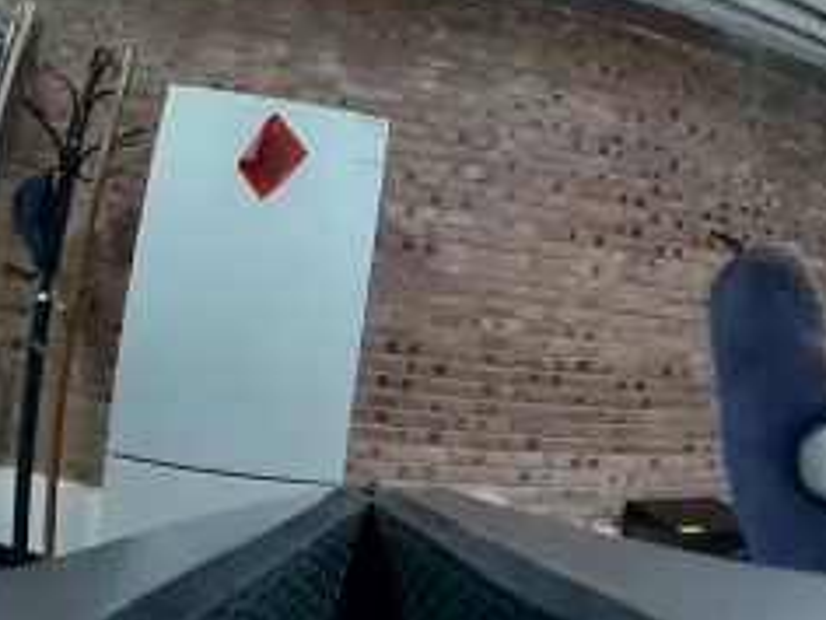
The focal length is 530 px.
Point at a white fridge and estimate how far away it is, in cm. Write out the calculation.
Position in the image: (243, 285)
Endpoints: (128, 309), (363, 343)
Apparent size = sqrt((363 - 128)**2 + (343 - 309)**2) = 237 px
True size ~ 51.9 cm
Depth = focal length * true size / apparent size = 530 * 51.9 / 237 = 116.1 cm
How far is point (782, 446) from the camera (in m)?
0.14
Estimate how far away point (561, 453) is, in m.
1.76
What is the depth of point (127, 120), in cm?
175.9
